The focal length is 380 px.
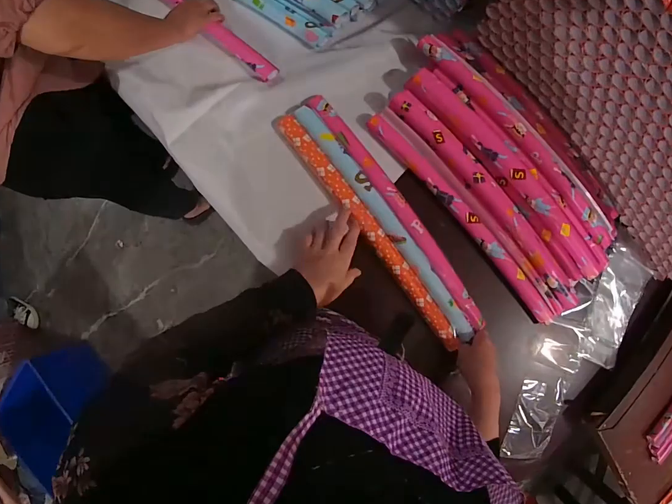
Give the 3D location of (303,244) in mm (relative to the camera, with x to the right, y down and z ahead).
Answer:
(-48, -12, 560)

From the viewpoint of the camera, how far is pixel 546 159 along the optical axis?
1.784ft

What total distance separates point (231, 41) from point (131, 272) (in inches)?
44.37

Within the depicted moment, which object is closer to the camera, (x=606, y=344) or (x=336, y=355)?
(x=336, y=355)

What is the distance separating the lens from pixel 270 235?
62.0cm

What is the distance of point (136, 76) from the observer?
0.59m

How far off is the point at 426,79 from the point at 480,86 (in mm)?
91

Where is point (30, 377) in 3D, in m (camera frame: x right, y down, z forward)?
(-1.087, 0.416, 0.952)

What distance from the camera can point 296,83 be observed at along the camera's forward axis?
2.015 ft

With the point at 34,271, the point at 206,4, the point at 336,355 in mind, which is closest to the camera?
the point at 336,355

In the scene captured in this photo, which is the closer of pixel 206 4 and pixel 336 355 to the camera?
pixel 336 355

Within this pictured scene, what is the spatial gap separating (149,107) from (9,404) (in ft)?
4.16

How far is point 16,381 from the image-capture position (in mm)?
972

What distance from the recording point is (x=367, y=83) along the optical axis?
61.1 cm

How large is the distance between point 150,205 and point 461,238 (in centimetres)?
84.6

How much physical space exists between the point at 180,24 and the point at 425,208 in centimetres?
55.3

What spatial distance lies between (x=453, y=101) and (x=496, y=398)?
0.47m

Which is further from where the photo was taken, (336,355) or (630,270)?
(630,270)

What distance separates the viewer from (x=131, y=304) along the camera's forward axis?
1.39m

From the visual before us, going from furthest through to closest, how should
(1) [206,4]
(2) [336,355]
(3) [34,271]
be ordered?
(3) [34,271]
(1) [206,4]
(2) [336,355]

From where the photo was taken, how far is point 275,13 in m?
0.59

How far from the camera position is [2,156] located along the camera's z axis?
0.42 metres

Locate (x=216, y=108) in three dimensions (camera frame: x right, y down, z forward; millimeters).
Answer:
(-205, -255, 604)
